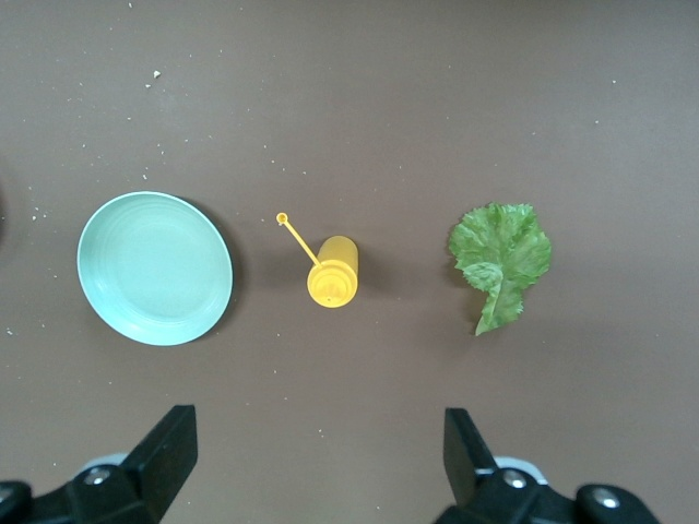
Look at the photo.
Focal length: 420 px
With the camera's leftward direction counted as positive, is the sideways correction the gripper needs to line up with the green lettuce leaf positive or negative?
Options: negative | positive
negative
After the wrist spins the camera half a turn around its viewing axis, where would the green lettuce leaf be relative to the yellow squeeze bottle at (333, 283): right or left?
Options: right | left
left
